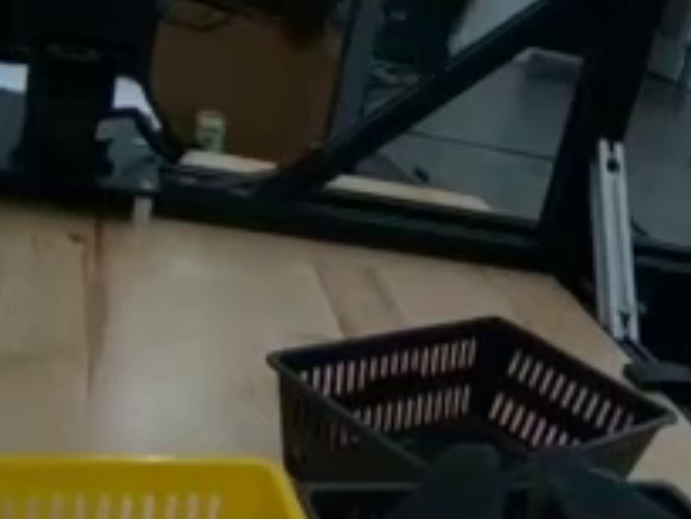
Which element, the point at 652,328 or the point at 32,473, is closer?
the point at 32,473

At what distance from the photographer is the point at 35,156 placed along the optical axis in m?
0.73

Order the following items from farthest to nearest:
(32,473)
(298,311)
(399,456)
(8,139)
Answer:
(8,139), (298,311), (399,456), (32,473)

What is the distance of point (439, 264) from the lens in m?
0.80

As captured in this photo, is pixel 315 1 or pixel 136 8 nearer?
pixel 315 1

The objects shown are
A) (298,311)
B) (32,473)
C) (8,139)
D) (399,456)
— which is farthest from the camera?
(8,139)

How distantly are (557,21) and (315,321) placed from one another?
11.48 inches

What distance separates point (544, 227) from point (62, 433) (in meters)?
0.45

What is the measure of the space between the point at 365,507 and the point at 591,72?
49.4 centimetres

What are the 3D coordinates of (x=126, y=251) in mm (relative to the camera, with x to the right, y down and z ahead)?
(-133, -4, 684)

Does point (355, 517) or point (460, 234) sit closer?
point (355, 517)

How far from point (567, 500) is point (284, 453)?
0.38 metres

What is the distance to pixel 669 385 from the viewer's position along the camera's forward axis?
66.5 cm

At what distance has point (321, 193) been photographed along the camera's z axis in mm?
808

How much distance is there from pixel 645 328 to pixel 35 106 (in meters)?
0.44

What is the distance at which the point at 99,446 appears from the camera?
18.26 inches

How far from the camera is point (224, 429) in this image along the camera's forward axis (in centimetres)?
50.2

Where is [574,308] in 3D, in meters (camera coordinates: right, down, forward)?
(0.165, 0.035, 0.770)

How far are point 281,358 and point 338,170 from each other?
1.148ft

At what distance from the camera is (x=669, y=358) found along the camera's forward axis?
0.78 meters

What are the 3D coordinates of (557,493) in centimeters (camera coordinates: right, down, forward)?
(1.8, 2.0, 9.1)

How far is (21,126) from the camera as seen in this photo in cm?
73.7

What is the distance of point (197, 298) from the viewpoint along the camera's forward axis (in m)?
0.64
